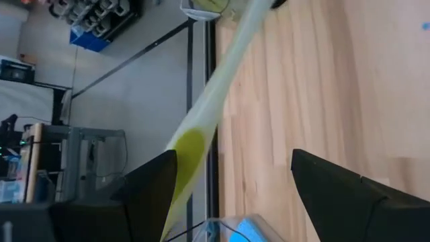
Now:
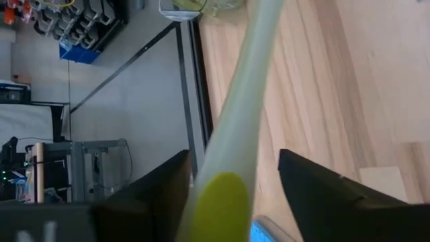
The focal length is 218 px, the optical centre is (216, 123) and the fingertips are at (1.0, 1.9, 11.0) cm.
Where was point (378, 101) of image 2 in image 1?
[377, 116]
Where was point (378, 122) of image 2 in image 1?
[375, 135]
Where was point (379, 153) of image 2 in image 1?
[373, 165]
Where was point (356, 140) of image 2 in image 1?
[352, 150]
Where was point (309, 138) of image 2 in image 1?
[308, 144]
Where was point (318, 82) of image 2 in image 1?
[322, 92]
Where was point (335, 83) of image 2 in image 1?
[339, 94]
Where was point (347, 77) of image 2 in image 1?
[351, 90]
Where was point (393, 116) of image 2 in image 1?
[389, 132]
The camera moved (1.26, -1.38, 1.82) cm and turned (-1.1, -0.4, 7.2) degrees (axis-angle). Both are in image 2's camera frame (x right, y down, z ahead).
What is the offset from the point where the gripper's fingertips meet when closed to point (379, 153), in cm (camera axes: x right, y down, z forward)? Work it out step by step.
Same point in image 1: (373, 165)
Lens distortion: small
With the camera's turn undone = (373, 165) rotated by (1.1, 0.4, -7.2) degrees = (379, 141)
Parallax in y = 141 - 153 = -12 px
Pixels from centre = 141 - 123 = 18 px
Depth = (focal length × move down - pixels from centre × move ahead) / parallax = (218 × (-1.38) - 18 × 1.82) / (-12) = (-300.84 - 32.76) / (-12) = -333.6 / (-12) = 27.8 cm
Right of the camera ≈ 21.1 cm
Down from the camera ≈ 3.9 cm
Offset = (right, down, depth) - fingertips = (21.1, 3.9, 27.8) - (1.0, 1.9, 11.0) = (20.1, 2.0, 16.8) cm
Between the fingers? no
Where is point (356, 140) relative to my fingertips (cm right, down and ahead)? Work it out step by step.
Same point in image 1: (352, 150)
Lens distortion: small, but the shift is too small to rely on once the turn is undone
Depth by eye ≈ 28.9 cm
Right of the camera = (x - centre x) × depth / focal length = (356 - 216) × 28.9 / 218 = 18.6 cm
Down from the camera = (y - centre y) × depth / focal length = (140 - 123) × 28.9 / 218 = 2.3 cm
Offset = (right, down, depth) - fingertips = (18.6, 2.3, 28.9) - (1.0, 1.9, 11.0) = (17.6, 0.4, 17.9) cm
Between the fingers? no
